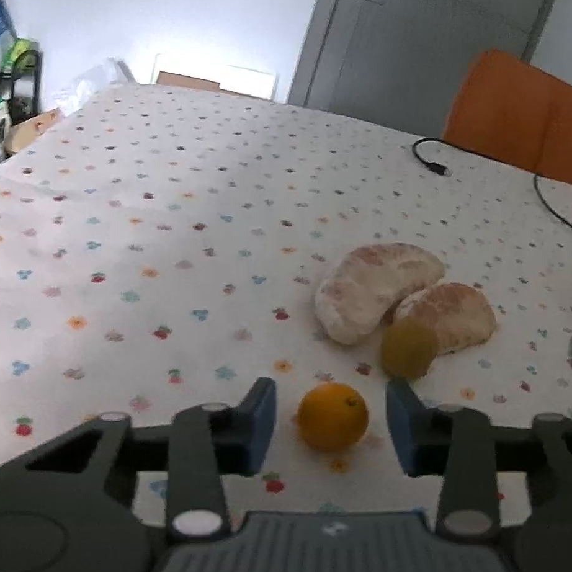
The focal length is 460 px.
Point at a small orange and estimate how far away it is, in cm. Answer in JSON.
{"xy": [333, 417], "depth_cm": 15.2}
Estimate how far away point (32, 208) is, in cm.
22.2
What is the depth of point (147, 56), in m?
1.462
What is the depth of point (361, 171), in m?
0.402
